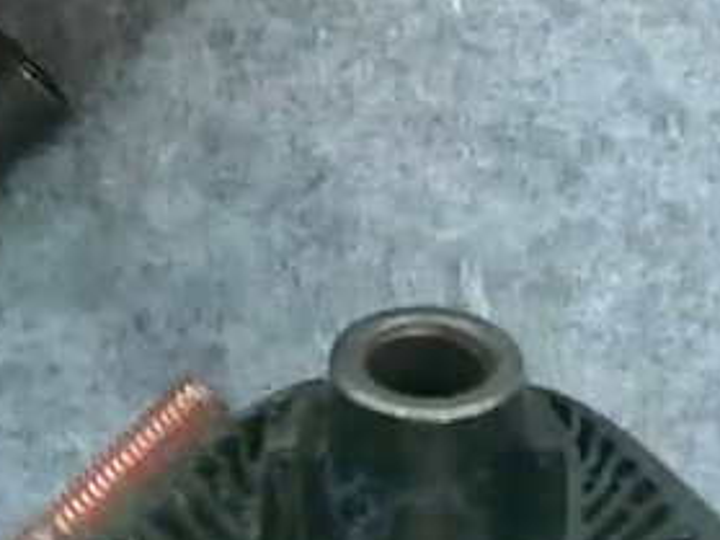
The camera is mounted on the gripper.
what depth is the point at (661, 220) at 168 mm.
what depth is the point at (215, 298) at 179 mm.
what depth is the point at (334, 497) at 114 mm.
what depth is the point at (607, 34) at 175 mm.
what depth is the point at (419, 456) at 108 mm.
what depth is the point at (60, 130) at 189 mm.
